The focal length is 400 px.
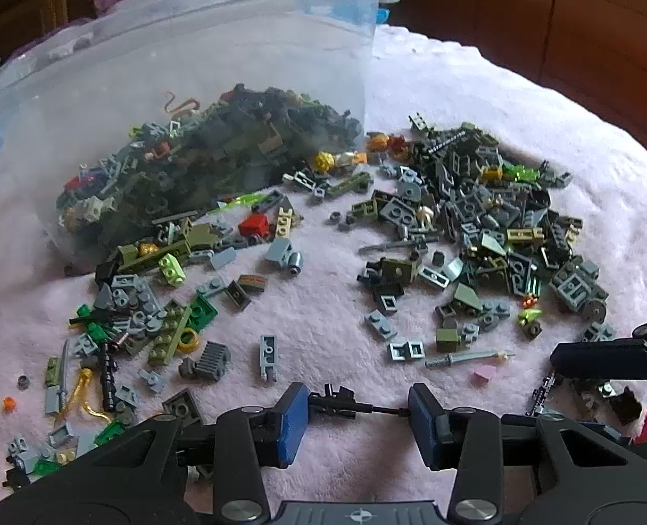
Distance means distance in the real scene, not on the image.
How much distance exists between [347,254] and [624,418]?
0.168 m

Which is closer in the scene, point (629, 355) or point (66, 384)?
point (629, 355)

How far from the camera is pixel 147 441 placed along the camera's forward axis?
0.280 ft

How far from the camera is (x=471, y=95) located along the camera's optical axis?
1.263 feet

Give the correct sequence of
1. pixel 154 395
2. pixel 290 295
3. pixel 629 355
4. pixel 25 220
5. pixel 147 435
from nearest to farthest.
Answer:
pixel 147 435
pixel 629 355
pixel 154 395
pixel 290 295
pixel 25 220

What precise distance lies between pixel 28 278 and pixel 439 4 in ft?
6.028

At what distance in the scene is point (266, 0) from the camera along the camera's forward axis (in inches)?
7.07

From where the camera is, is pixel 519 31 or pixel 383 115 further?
pixel 519 31

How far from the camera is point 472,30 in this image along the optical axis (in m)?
1.351

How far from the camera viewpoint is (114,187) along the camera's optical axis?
0.707 ft

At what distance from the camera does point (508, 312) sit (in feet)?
0.602

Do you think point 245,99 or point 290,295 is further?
point 245,99

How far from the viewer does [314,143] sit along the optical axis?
0.276 metres

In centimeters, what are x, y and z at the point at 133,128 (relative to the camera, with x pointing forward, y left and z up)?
(19.9, 10.8, 7.7)

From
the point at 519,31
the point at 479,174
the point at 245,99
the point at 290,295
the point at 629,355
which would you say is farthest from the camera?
the point at 519,31

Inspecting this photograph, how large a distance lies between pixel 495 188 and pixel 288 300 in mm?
161

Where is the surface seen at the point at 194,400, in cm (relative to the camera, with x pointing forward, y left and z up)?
(15.9, 5.7, -5.9)

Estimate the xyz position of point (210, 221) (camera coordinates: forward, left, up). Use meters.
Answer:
(0.249, 0.072, 0.027)

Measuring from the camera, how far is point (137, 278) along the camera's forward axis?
0.695 feet

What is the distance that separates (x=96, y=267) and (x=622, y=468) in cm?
26.3

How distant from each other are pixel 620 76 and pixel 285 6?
46.21 inches

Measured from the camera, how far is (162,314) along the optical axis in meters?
0.193

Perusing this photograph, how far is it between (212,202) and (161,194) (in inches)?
1.43
